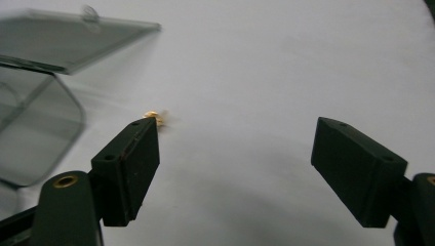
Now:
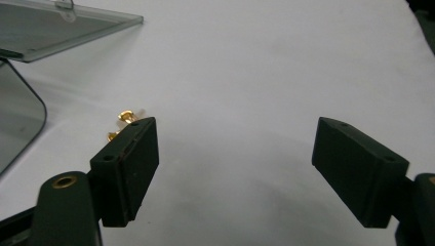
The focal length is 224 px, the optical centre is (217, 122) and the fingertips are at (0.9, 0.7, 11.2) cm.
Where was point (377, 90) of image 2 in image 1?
[384, 85]
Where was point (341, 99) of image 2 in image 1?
[347, 97]
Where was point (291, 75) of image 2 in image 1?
[300, 74]
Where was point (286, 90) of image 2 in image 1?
[295, 89]
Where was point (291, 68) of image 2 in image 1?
[300, 67]
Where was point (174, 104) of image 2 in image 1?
[191, 104]
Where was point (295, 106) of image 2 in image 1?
[303, 104]
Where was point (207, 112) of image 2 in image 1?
[220, 111]
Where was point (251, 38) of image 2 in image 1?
[261, 38]
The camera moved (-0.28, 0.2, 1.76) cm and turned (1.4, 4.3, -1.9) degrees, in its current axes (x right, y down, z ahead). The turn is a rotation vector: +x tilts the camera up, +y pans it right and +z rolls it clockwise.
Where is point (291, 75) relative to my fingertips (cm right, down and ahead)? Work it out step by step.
Same point in image 1: (300, 74)
Lens distortion: small
Without the rotation = (300, 74) rotated by (-1.4, -4.3, 1.9) degrees = (282, 83)
Parallax in x = 282 − 291 = -9 px, too small to triangulate
Depth ≈ 17.0 cm
Right of the camera = (x − centre x) × depth ÷ focal length = (291 − 217) × 17.0 ÷ 224 = 5.6 cm
Down from the camera = (y − centre y) × depth ÷ focal length = (75 − 122) × 17.0 ÷ 224 = -3.6 cm
From the fingertips = (right, down, depth) − fingertips = (5.6, -3.6, 17.0) − (0.9, 0.7, 11.2) = (4.7, -4.3, 5.8) cm
Between the fingers? no
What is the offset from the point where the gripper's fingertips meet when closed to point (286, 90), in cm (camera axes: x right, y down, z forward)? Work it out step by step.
Same point in image 1: (295, 89)
Lens distortion: small
Without the rotation = (295, 89) rotated by (-1.4, -4.3, 1.9) degrees = (277, 98)
Parallax in x = 277 − 286 = -9 px, too small to triangulate
Depth ≈ 16.1 cm
Right of the camera = (x − centre x) × depth ÷ focal length = (286 − 217) × 16.1 ÷ 224 = 5.0 cm
Down from the camera = (y − centre y) × depth ÷ focal length = (90 − 122) × 16.1 ÷ 224 = -2.3 cm
From the fingertips = (right, down, depth) − fingertips = (5.0, -2.3, 16.1) − (0.9, 0.7, 11.2) = (4.1, -3.0, 4.9) cm
Between the fingers? no
